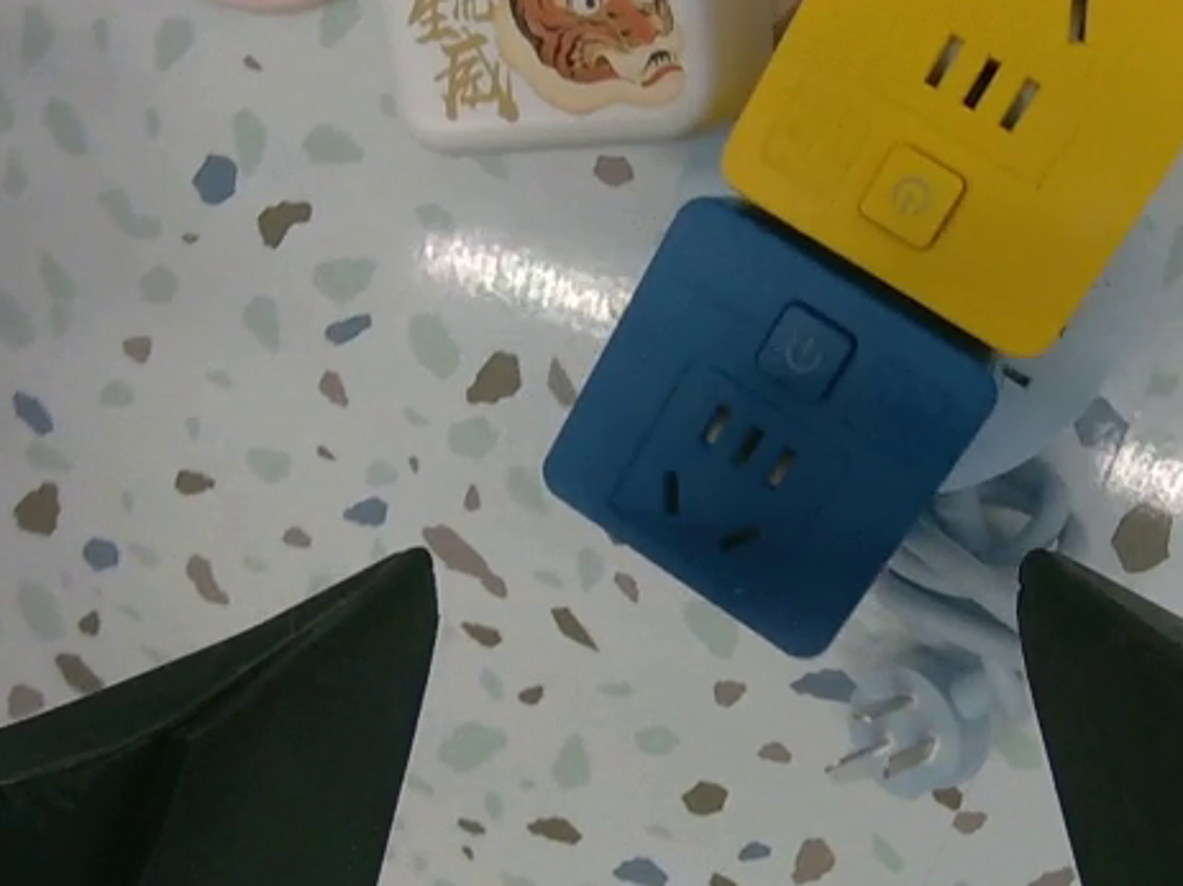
Query: From the camera's view, which side of the yellow cube socket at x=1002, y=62 should you push, right or left, to slide it away from the blue plug?
A: right B: left
Result: B
Query: If this photo were flipped upside down, would the yellow cube socket appear below the blue plug?
A: yes B: no
Result: A
Query: After applying np.flipud to the image, which would appear lower, the yellow cube socket or the blue plug?
A: the blue plug B: the yellow cube socket
Result: B
Query: After rotating the image 180 degrees, is the blue plug on the left or right of the yellow cube socket?
A: left B: right
Result: B
